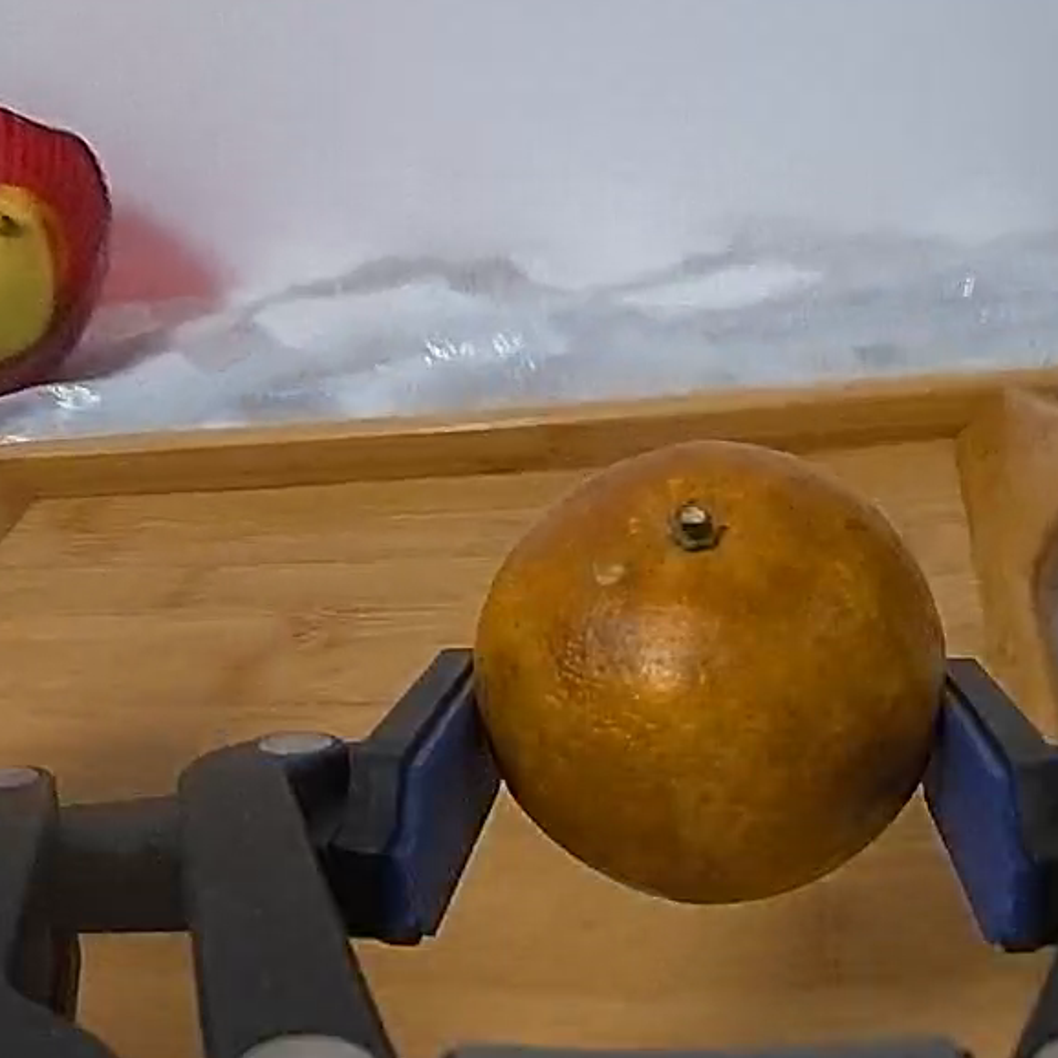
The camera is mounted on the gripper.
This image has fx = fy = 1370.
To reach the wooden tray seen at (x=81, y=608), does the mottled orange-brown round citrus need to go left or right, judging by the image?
left
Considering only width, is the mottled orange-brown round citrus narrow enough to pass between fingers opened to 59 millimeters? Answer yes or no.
yes
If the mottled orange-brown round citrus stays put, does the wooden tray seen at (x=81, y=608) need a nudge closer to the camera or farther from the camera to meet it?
closer
